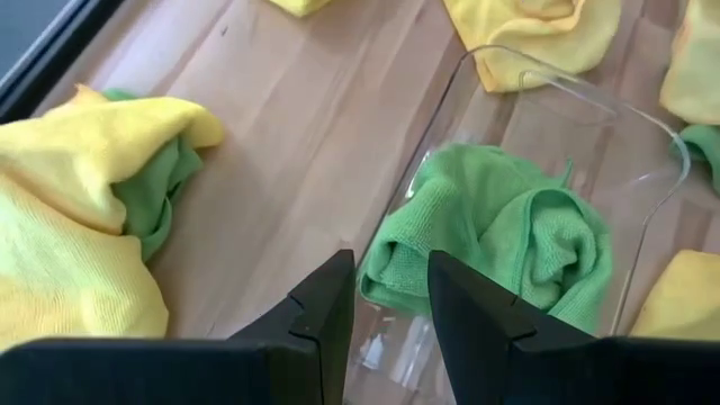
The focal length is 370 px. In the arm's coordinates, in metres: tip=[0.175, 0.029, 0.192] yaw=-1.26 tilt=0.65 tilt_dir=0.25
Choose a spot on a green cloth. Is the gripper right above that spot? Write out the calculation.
Green cloth: at (488, 212)
Where the gripper would land: (368, 299)
Offset right in the image ≈ 0.089 m
Offset up in the image ≈ 0.061 m
Image right, in the arm's axes = (cos(yaw), sin(yaw)) = (cos(-1.26), sin(-1.26)) = (0.306, -0.952)
Image up, in the arm's axes = (-sin(yaw), cos(yaw)) = (0.952, 0.306)
Move = offset right × image right + offset up × image up = 0.089 × (0.306, -0.952) + 0.061 × (0.952, 0.306) = (0.085, -0.066) m
Target = tip + move = (0.175, 0.029) + (0.085, -0.066) = (0.260, -0.037) m
Length of the move = √(0.085² + (-0.066)²) = 0.108 m
Lined up (within 0.02 m)? 0.108 ≥ 0.02, so no
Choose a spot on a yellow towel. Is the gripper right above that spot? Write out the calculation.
Yellow towel: at (79, 287)
Where the gripper would land: (368, 299)
Offset right in the image ≈ -0.196 m
Offset up in the image ≈ 0.007 m
Image right, in the arm's axes = (cos(yaw), sin(yaw)) = (cos(-1.26), sin(-1.26)) = (0.306, -0.952)
Image up, in the arm's axes = (-sin(yaw), cos(yaw)) = (0.952, 0.306)
Move = offset right × image right + offset up × image up = -0.196 × (0.306, -0.952) + 0.007 × (0.952, 0.306) = (-0.053, 0.189) m
Target = tip + move = (0.175, 0.029) + (-0.053, 0.189) = (0.122, 0.218) m
Length of the move = √((-0.053)² + 0.189²) = 0.196 m
Lined up (within 0.02 m)? 0.196 ≥ 0.02, so no
